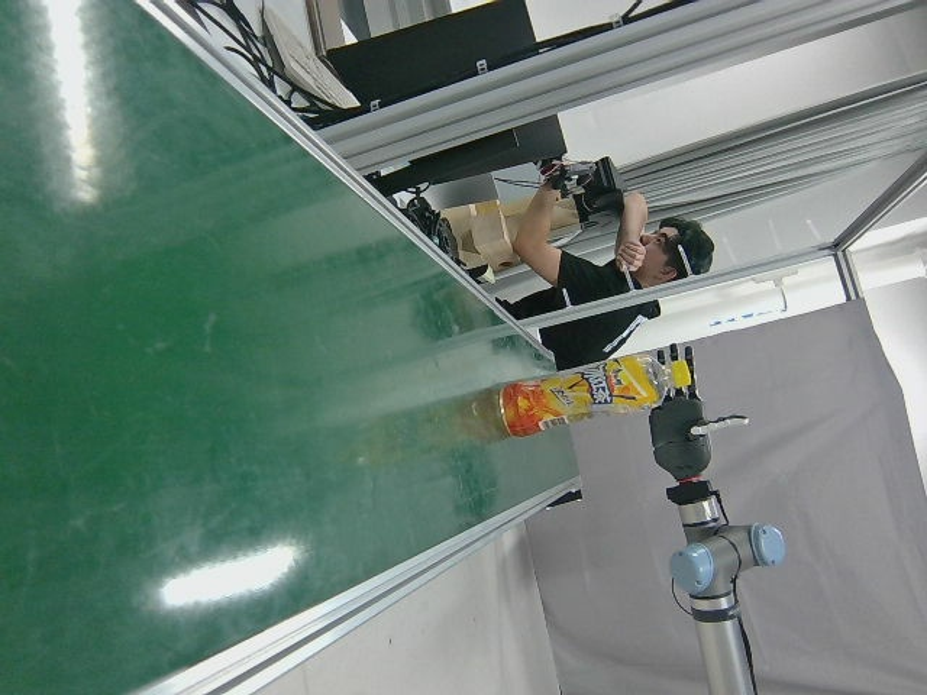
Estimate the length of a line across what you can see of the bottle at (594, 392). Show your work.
True size ≈ 6.2 cm
Opposite edges: (589, 365), (599, 413)
Size in the image = √((599 - 589)² + (413 - 365)²) = 49 px
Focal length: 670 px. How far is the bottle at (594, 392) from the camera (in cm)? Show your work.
Distance from the camera = focal length · true size / size in the image = 670 · 6.2 / 49 = 84.8 cm
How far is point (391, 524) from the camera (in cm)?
39.2
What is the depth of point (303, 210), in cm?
37.3
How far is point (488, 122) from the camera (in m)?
0.69
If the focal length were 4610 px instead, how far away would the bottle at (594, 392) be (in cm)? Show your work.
Distance from the camera = focal length · true size / size in the image = 4610 · 6.2 / 49 = 583.3 cm
